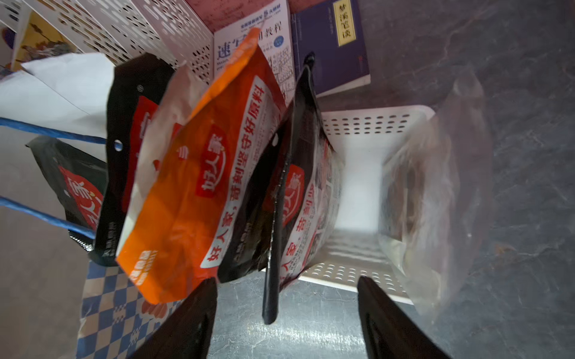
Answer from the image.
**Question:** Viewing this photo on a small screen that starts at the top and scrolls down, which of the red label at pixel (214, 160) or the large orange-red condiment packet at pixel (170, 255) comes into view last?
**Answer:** the large orange-red condiment packet

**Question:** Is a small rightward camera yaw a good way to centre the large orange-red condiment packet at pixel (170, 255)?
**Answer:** no

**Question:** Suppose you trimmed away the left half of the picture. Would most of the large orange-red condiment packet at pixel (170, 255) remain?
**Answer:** no

